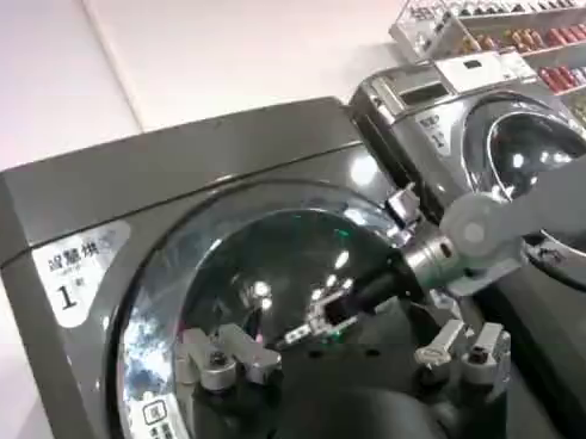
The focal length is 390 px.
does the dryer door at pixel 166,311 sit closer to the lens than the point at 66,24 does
yep
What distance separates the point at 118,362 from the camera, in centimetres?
Close to 49.9 centimetres.
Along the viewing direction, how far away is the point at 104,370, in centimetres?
Somewhere near 49.7 centimetres.
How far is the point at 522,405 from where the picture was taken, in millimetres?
Depth: 682 millimetres.
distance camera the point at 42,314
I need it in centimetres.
Maybe 51.1 centimetres.
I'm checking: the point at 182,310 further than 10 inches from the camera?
yep
